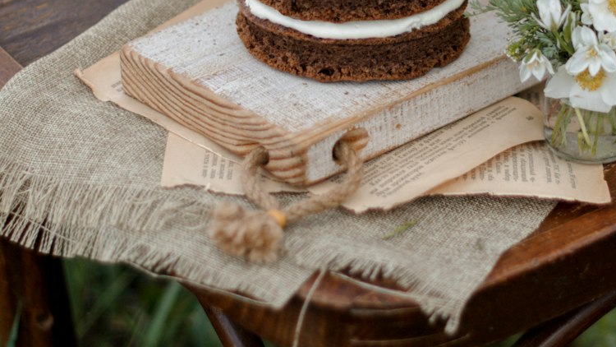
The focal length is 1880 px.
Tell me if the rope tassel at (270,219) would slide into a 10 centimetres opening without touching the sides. yes
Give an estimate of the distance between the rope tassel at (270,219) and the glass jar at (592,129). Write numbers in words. nineteen centimetres
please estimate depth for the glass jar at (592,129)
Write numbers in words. one hundred three centimetres
